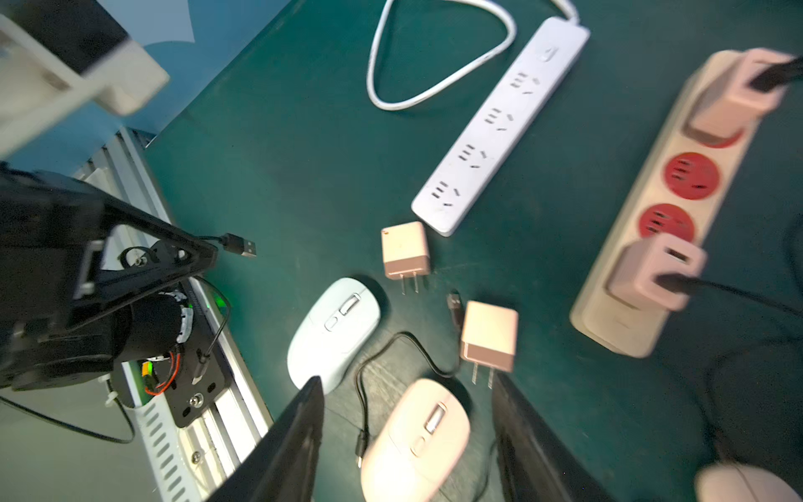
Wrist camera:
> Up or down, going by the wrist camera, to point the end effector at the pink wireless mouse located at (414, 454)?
down
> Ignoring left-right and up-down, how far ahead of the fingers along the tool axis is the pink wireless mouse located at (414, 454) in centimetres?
6.2cm
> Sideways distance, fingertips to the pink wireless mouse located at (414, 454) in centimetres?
right 0.9cm
